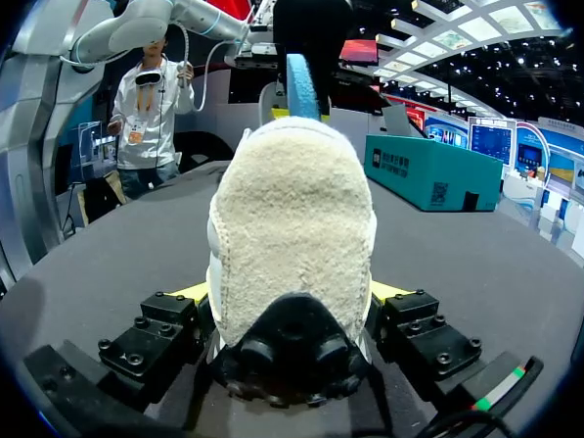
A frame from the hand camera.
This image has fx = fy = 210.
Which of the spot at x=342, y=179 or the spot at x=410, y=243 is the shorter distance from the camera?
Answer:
spot at x=342, y=179
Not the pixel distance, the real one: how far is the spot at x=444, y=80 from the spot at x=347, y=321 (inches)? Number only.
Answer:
285.8
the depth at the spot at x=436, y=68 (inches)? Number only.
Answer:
146.4
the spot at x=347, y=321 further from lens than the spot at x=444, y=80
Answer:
no
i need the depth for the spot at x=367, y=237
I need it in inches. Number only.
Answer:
2.8
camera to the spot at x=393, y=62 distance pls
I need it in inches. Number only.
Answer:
158.8
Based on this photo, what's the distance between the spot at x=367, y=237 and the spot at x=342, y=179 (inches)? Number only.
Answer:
0.9
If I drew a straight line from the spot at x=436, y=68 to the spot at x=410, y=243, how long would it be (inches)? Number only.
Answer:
273.4
